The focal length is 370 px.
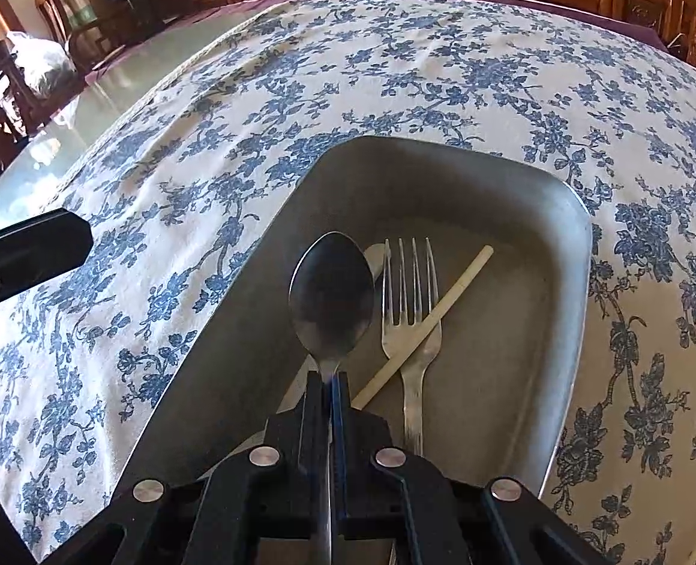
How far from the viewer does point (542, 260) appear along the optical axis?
167 millimetres

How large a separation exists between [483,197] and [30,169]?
63.4 cm

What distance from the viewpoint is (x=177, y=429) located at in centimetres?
11.7

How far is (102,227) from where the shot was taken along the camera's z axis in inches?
10.07

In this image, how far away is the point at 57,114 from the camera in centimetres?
54.0

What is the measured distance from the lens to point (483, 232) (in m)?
0.18

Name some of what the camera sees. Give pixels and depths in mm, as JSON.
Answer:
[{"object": "metal spoon", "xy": [332, 300], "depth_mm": 124}, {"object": "metal tray", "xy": [577, 273], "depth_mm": 124}, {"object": "pale chopstick", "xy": [427, 327], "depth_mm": 158}]

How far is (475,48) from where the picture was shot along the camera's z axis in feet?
1.06

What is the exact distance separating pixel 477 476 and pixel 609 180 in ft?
0.68

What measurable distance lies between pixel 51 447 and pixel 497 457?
0.821ft

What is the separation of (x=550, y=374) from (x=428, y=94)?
0.24m

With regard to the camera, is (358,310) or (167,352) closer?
(358,310)

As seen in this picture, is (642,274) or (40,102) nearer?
(642,274)

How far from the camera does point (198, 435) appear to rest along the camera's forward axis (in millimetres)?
127

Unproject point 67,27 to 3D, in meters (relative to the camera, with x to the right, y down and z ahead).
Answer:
(-1.242, -1.186, 0.998)

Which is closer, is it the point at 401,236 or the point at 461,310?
the point at 461,310

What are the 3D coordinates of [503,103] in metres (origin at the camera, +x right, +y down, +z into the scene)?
(0.127, -0.144, 0.254)

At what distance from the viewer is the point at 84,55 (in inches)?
42.52
